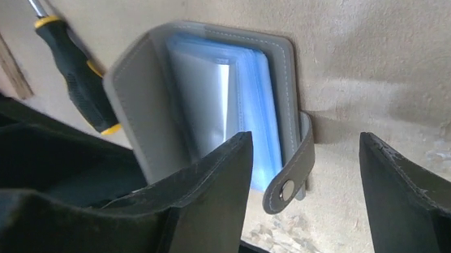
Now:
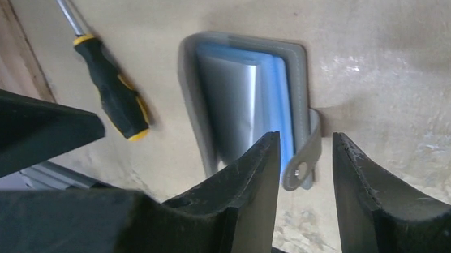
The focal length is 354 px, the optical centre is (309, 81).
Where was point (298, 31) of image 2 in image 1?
[283, 14]
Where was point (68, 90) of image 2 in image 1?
[39, 76]
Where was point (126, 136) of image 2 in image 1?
[99, 130]
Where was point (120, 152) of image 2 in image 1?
hidden
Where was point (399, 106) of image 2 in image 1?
[404, 107]
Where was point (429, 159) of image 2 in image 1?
[439, 169]
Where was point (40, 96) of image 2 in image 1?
[10, 82]
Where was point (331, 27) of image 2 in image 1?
[322, 11]
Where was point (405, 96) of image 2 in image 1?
[413, 96]
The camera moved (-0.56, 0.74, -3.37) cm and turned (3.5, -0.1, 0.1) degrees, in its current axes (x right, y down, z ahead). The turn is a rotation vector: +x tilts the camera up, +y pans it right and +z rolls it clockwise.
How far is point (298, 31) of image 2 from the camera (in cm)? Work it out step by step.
In image 1: (283, 14)
Lens distortion: small
Without the rotation = (283, 14) rotated by (-3.5, 0.1, -0.1) degrees = (284, 36)
Shift in x = 284 - 298 = -14 px
Pixels from centre = 284 - 309 = -25 px
Depth = (focal length × move right - pixels from centre × move ahead) / shift = (354 × (-0.56) - (-25) × (-3.37)) / (-14) = (-198.24 - 84.25) / (-14) = -282.49 / (-14) = 20.2 cm
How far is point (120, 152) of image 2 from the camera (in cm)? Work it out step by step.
In image 1: hidden, so can't triangulate
Estimated depth ≈ 39.9 cm
